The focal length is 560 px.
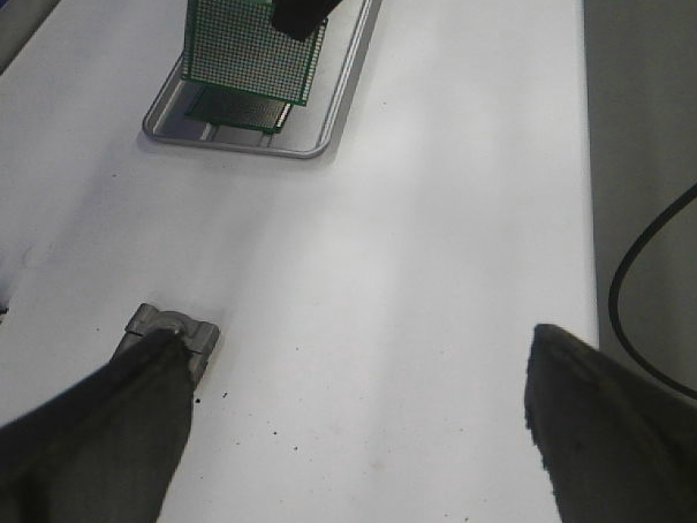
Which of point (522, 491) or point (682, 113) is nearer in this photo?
point (522, 491)

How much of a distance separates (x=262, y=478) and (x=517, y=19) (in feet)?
1.35

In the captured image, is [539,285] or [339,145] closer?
[539,285]

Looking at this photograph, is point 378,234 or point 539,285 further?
point 378,234

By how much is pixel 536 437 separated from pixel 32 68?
0.53m

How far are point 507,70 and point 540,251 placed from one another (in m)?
0.17

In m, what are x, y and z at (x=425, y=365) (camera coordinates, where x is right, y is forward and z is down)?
(0.043, 0.320, 0.058)

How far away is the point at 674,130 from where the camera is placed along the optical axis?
125.3 cm

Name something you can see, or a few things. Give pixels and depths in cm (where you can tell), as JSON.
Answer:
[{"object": "black cable", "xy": [615, 296]}, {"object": "board", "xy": [254, 43], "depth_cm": 37.4}, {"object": "tray", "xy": [328, 122], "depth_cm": 42.3}]

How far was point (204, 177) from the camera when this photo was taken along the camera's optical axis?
40.9 cm

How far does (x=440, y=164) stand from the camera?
1.304ft

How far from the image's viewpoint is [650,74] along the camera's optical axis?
1347mm

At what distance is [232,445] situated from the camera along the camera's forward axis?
307 mm

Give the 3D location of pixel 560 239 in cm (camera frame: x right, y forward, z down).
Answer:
(13.3, 35.6, -1.4)

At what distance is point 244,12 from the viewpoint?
35.4 centimetres

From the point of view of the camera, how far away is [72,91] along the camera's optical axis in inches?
18.50

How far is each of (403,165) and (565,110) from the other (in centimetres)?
12.9

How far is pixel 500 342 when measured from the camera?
0.32 meters
